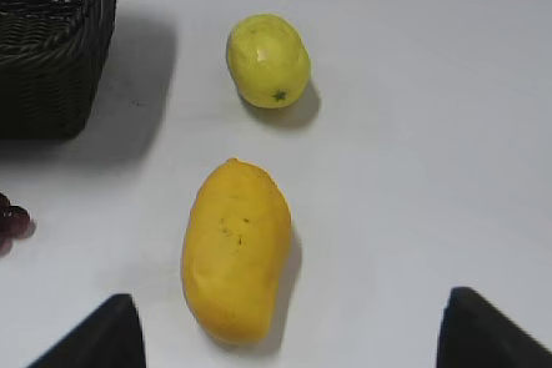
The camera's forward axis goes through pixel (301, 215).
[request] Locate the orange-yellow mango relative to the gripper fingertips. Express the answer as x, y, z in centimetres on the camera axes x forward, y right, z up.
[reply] 19.4, -3.3, 0.8
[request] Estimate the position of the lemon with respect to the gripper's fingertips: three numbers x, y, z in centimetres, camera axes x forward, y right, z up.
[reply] 28.1, -2.2, 12.7
